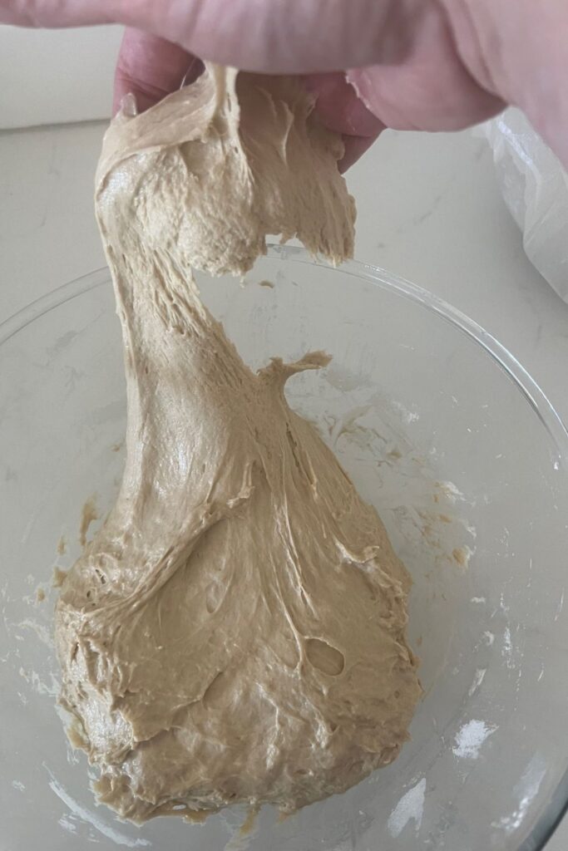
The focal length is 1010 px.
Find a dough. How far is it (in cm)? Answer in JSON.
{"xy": [229, 490], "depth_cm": 38.0}
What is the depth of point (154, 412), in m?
0.38
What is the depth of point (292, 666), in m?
0.37
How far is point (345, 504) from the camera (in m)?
0.41
